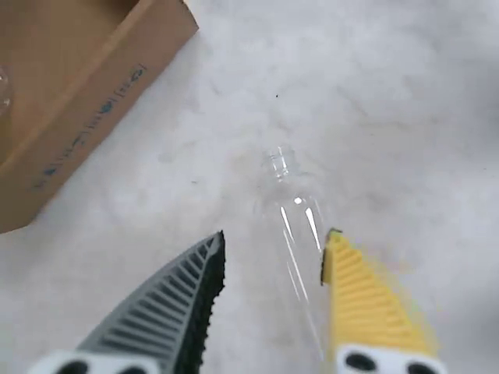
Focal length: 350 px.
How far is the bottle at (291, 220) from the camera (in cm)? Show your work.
Actual size ≈ 11.2 cm
Edges: (291, 149), (291, 336)
Size in pixels = 336 - 149 = 187 px
Distance from the camera = focal length × actual size / size in pixels = 350 × 11.2 / 187 = 21.0 cm
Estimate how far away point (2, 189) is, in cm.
17.4
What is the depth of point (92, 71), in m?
0.160
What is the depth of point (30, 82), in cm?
23.2
